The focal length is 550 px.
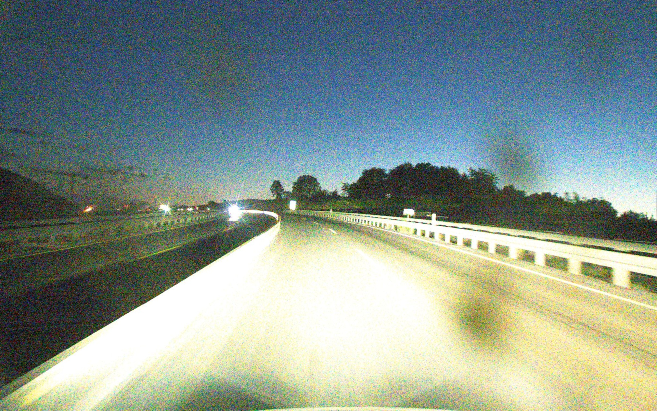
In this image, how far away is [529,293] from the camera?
32.2 feet

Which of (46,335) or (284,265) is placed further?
(284,265)

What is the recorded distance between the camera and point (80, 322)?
7.14 metres

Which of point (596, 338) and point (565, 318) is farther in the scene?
point (565, 318)

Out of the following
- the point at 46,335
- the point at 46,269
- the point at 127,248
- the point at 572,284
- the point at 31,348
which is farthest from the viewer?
the point at 127,248

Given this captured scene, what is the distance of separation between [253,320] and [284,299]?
169 centimetres

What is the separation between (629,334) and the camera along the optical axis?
267 inches

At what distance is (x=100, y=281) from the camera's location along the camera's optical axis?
35.6 feet

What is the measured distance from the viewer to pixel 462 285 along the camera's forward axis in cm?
1067

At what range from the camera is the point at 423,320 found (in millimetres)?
7423

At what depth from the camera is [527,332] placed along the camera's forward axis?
6.75 meters

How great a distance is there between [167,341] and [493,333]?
3.82m

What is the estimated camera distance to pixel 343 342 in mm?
6187

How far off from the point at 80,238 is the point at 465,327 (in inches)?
716

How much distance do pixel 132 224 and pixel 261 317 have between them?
21.6 metres

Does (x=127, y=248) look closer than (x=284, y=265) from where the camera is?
No

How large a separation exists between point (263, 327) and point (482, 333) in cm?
268

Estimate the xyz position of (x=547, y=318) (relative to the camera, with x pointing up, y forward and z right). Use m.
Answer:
(-1.53, 7.67, 2.97)

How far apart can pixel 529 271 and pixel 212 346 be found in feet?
30.7

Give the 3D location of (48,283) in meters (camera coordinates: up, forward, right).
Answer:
(-1.46, 10.47, -5.42)

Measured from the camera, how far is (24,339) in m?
6.10

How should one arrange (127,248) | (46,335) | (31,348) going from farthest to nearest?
1. (127,248)
2. (46,335)
3. (31,348)

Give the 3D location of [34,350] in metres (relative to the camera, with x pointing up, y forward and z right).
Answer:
(-1.45, 5.68, -3.08)
